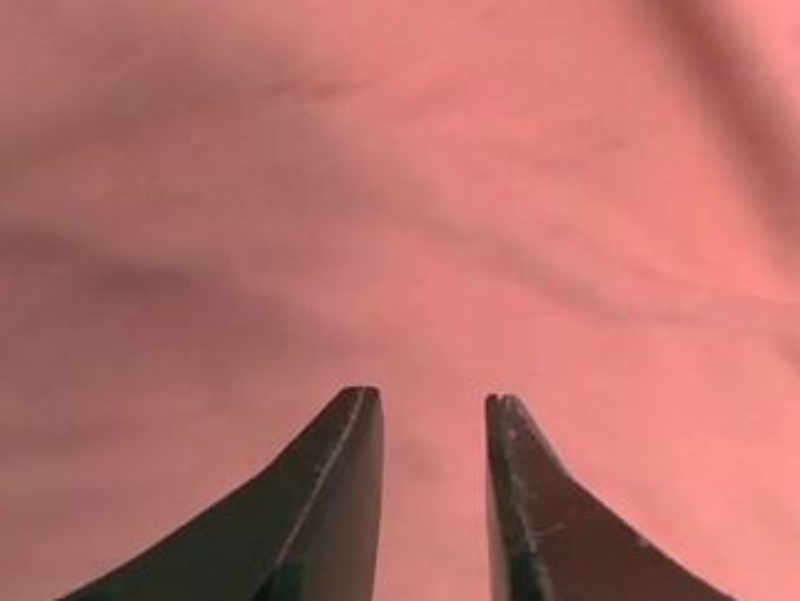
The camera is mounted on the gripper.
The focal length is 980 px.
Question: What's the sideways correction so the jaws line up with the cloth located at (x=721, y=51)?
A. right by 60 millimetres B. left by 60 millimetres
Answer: A

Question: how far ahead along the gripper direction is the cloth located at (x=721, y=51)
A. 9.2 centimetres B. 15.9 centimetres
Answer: A

